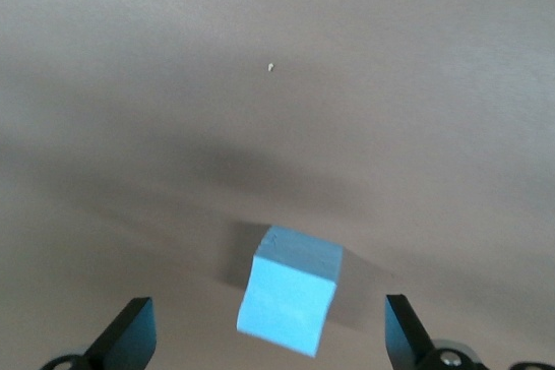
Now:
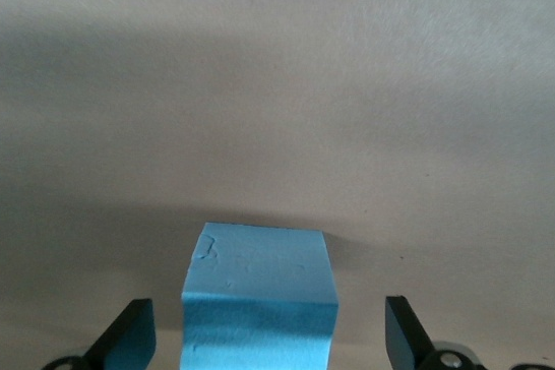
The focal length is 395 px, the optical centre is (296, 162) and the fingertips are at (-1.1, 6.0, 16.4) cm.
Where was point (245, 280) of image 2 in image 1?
[288, 259]
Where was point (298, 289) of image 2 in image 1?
[316, 270]
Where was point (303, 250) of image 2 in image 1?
[327, 253]
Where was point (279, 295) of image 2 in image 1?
[305, 271]
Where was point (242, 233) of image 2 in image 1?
[293, 236]
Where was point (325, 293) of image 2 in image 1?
[331, 276]
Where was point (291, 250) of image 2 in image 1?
[319, 251]
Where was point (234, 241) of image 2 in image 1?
[287, 239]
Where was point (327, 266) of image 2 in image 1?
[338, 265]
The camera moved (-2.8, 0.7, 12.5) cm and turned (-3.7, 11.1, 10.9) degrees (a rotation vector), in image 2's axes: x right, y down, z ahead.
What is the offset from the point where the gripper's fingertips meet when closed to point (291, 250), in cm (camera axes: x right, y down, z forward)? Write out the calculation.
Match in image 1: (319, 251)
Lens distortion: small
Without the rotation = (319, 251) rotated by (3.7, -11.1, -10.9) degrees = (257, 226)
Parallax in x = 257 − 291 = -34 px
Pixels from centre = 257 − 296 = -39 px
Depth = (focal length × move right − pixels from centre × move ahead) ÷ parallax = (395 × (-2.8) − (-39) × 12.5) ÷ (-34) = (-1106 − (-487.5)) ÷ (-34) = -618.5 ÷ (-34) = 18.2 cm
Right of the camera = (x − centre x) × depth ÷ focal length = (291 − 296) × 18.2 ÷ 395 = -0.2 cm
Down from the camera = (y − centre y) × depth ÷ focal length = (250 − 162) × 18.2 ÷ 395 = 4.1 cm
From the fingertips = (right, down, depth) − fingertips = (-0.2, 4.1, 18.2) − (-1.1, 6.0, 16.4) = (0.9, -1.9, 1.8) cm
Would the fingertips close on that exact spot? no
